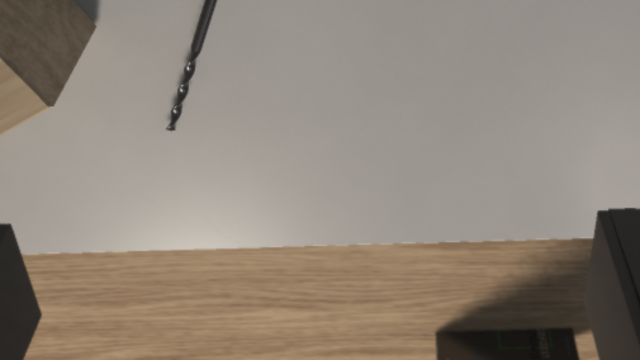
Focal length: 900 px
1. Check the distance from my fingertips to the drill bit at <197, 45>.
155 mm
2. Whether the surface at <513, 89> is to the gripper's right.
yes
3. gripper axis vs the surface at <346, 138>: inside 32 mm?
no
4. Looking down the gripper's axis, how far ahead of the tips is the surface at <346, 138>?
145 mm
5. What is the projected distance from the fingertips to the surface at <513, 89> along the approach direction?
144 mm
